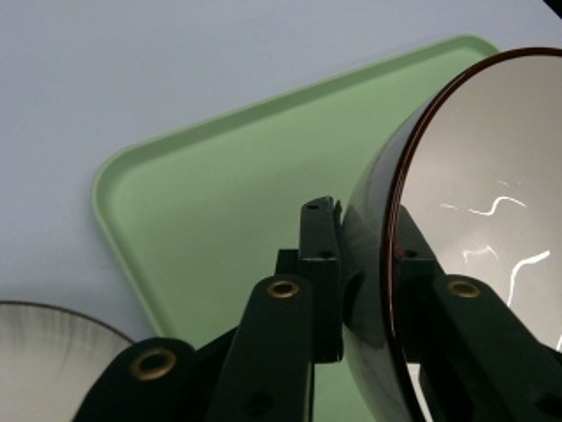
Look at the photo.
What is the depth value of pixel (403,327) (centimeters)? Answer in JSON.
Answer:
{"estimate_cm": 7.5}
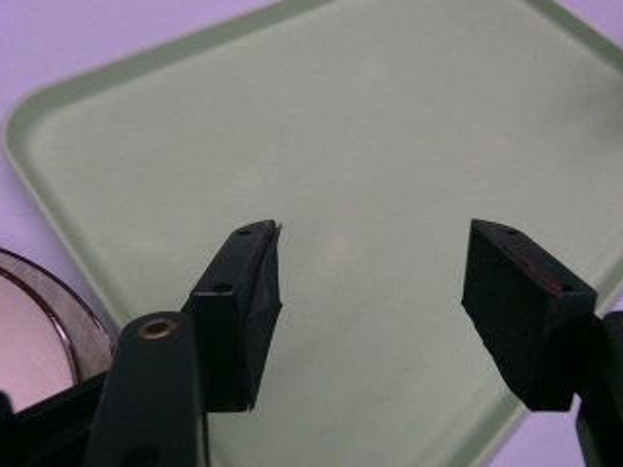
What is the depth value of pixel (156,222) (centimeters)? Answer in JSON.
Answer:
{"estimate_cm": 20.7}
